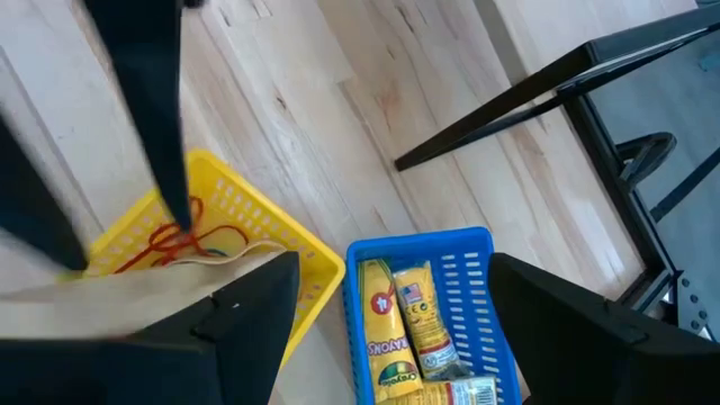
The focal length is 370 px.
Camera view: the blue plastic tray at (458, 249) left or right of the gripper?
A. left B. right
B

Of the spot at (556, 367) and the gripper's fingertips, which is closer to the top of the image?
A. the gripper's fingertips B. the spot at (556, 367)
A

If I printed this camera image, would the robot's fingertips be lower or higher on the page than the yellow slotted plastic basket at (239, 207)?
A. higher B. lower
B

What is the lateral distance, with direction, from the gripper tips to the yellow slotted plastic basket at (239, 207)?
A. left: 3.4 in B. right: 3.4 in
A

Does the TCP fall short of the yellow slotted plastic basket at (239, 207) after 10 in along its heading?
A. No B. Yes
A

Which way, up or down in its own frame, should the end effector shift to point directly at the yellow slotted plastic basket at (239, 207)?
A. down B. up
A

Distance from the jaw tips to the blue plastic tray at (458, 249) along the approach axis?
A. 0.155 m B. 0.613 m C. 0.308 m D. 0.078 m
A

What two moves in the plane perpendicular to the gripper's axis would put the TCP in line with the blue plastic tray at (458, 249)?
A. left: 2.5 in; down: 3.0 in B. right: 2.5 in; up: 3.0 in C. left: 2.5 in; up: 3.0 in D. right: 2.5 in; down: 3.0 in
D

